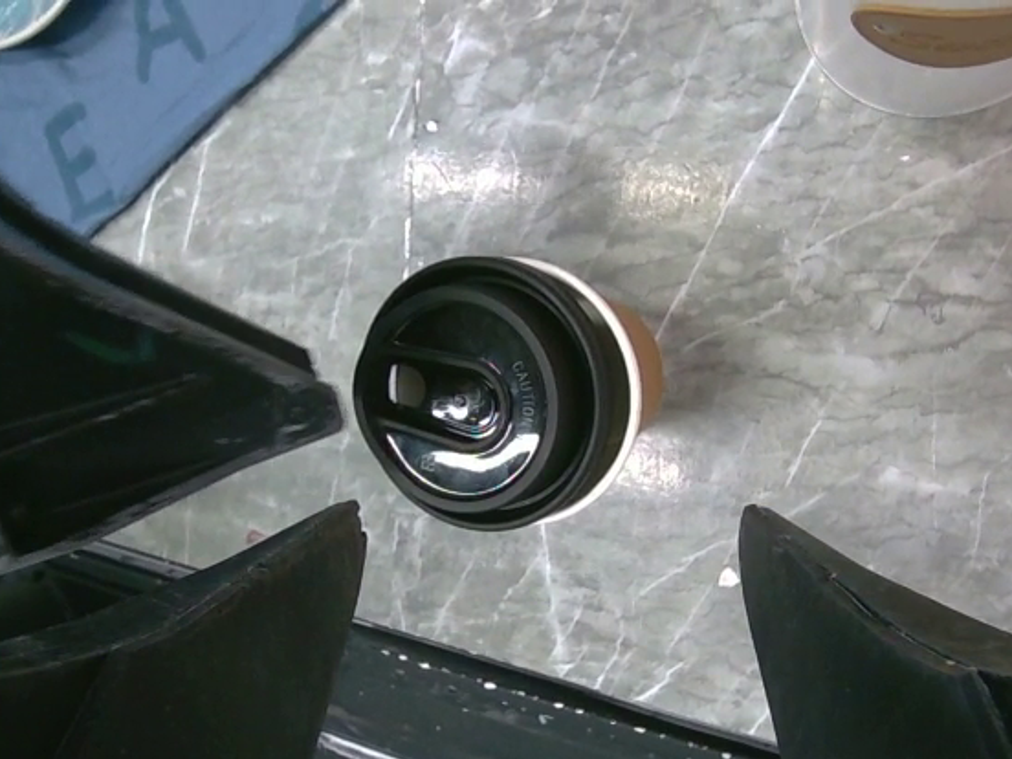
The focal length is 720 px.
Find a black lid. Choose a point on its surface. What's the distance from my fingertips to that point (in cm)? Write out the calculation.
Where the fingertips would meet: pixel (547, 525), depth: about 14.9 cm
Black lid: pixel (488, 374), depth: about 21.5 cm
Ahead = object depth - fingertip depth = 21.5 - 14.9 = 6.6 cm
Right of the fingertips: about -2.0 cm
Down from the fingertips: about -3.7 cm
Distance = sqrt(ahead^2 + right^2 + down^2) = sqrt(6.6^2 + (-2.0)^2 + (-3.7)^2) = 7.8 cm
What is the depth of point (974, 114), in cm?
25.7
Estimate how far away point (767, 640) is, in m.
0.133
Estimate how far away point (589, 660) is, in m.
0.349
